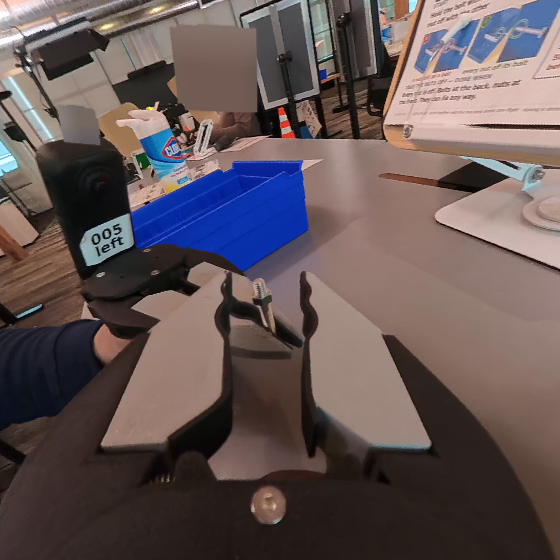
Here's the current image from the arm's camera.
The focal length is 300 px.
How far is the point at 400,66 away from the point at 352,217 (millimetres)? 185
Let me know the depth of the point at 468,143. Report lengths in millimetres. 259
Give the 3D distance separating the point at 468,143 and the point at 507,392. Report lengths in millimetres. 195
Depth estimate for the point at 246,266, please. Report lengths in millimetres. 431
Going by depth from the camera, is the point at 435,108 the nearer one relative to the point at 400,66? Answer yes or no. yes
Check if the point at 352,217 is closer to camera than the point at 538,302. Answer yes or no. no
